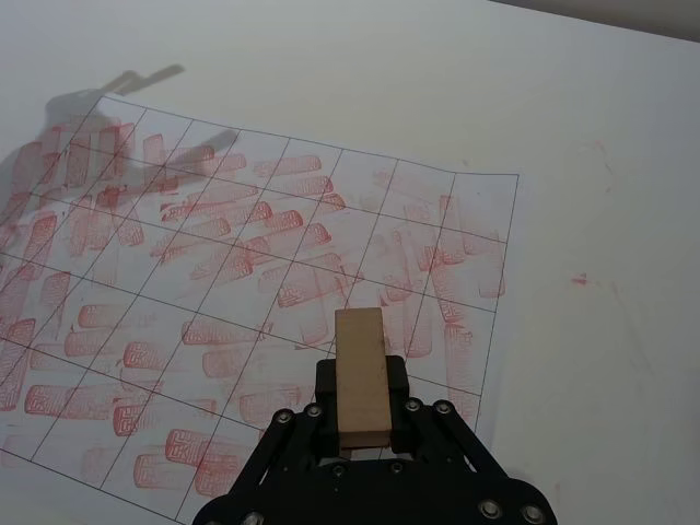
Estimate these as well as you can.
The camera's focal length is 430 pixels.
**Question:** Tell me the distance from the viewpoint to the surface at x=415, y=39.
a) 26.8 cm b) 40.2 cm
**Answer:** a) 26.8 cm

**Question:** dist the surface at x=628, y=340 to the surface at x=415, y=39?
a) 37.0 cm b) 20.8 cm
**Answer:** b) 20.8 cm

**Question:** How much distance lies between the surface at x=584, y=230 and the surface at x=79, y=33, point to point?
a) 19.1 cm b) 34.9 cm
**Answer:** b) 34.9 cm

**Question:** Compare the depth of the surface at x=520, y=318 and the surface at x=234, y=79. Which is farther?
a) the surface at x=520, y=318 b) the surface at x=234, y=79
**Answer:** b) the surface at x=234, y=79

